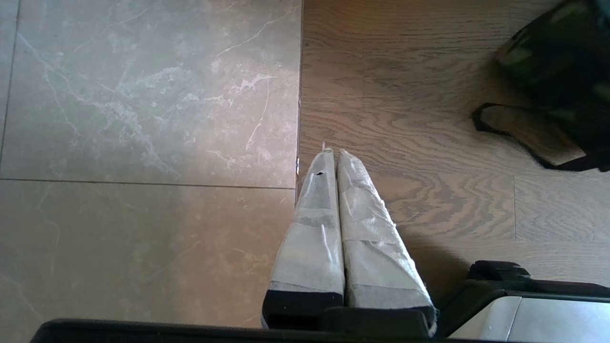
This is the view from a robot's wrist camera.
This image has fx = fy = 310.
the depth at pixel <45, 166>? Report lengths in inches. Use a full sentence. The range from the camera to pixel <45, 166> is 24.8 inches.
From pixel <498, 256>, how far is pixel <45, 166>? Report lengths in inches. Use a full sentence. The Euclidean distance from pixel <498, 256> to pixel <45, 166> measures 36.7 inches.
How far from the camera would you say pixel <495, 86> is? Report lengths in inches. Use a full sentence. Pixel <495, 86> lies at roughly 25.1 inches from the camera.
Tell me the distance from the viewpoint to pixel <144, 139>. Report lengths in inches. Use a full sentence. The image puts pixel <144, 139> at a depth of 24.8 inches.
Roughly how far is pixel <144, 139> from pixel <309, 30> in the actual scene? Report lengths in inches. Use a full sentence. The segment joining pixel <144, 139> and pixel <309, 30> has a length of 16.2 inches.
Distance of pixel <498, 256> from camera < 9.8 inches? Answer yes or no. no
